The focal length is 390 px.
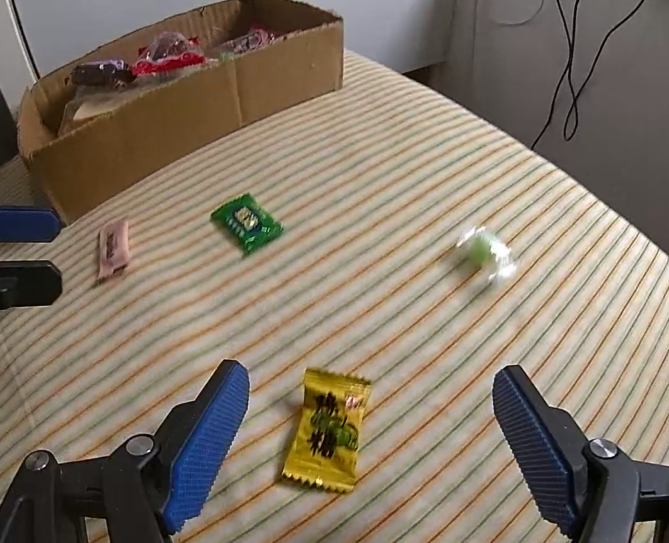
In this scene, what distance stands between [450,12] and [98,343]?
2.226 ft

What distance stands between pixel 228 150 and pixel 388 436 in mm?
210

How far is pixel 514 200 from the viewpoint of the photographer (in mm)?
220

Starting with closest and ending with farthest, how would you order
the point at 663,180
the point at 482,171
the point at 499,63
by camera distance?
the point at 482,171
the point at 663,180
the point at 499,63

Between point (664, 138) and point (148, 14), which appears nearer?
point (148, 14)

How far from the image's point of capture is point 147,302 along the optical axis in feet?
0.604

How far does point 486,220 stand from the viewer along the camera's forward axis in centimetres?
21.0

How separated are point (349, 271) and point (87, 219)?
0.181 metres

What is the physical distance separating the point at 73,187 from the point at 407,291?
21.6 cm

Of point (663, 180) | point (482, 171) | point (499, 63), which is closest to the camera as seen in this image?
point (482, 171)

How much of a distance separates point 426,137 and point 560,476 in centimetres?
23.8

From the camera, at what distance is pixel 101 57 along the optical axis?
283 mm

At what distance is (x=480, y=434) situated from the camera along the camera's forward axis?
0.143 meters

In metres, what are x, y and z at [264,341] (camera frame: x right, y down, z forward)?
(-0.032, 0.032, 0.173)

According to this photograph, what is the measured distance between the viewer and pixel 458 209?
0.708 ft

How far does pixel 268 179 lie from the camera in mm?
238

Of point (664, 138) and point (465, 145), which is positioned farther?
point (664, 138)

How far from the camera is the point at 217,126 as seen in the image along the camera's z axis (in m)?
0.256

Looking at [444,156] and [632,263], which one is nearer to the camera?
[632,263]

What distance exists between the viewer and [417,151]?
24.7 cm

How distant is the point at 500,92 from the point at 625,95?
8.85 inches

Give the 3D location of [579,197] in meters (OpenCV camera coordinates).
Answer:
(0.163, -0.050, 0.220)

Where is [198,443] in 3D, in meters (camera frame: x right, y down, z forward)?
(-0.032, 0.039, 0.079)
